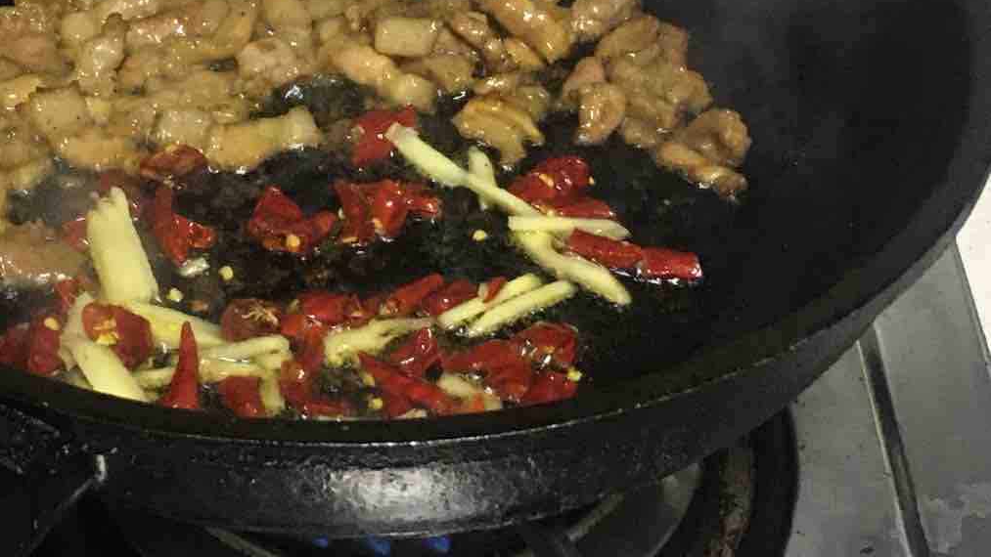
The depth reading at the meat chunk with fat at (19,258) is 49.8 centimetres.
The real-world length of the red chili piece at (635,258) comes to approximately 3.3 centimetres.
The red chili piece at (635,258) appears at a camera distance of 50.4 centimetres.
